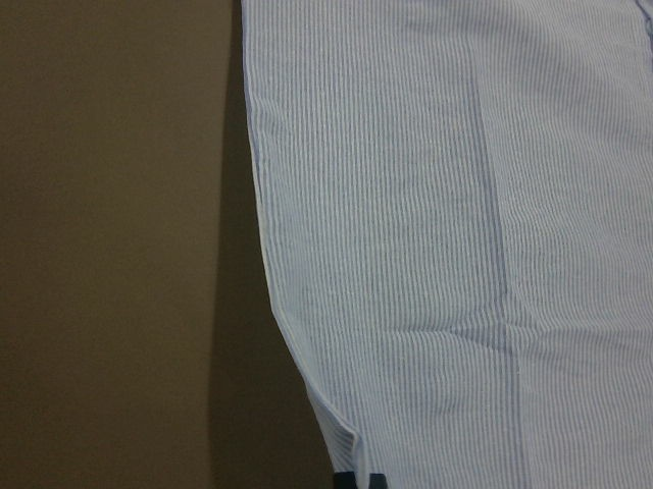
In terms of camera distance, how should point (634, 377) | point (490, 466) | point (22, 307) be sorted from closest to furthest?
point (22, 307), point (490, 466), point (634, 377)

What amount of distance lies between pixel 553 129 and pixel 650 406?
0.156 metres

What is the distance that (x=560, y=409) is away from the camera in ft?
0.743

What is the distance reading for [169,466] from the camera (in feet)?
0.600

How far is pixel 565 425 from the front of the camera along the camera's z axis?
0.225 meters

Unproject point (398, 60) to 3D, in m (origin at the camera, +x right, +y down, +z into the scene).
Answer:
(0.039, -0.101, 0.257)

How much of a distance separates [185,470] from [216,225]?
0.100m

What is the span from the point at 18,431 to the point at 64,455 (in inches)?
0.75

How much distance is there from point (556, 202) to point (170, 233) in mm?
201

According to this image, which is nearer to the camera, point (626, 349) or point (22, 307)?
point (22, 307)

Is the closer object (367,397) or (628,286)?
(367,397)

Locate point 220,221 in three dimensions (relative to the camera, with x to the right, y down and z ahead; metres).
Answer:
(-0.048, -0.012, 0.213)

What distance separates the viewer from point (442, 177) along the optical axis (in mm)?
246

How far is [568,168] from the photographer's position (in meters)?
0.267

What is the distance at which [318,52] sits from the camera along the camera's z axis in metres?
0.247

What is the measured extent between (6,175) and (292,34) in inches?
5.86

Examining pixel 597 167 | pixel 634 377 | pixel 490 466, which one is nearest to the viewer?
pixel 490 466

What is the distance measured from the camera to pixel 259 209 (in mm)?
218

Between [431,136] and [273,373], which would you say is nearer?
[273,373]

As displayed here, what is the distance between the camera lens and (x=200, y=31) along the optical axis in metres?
0.235

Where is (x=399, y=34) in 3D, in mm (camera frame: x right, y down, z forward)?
(40, -117, 261)

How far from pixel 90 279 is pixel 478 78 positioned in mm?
222

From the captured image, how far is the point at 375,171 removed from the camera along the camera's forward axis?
0.237 m
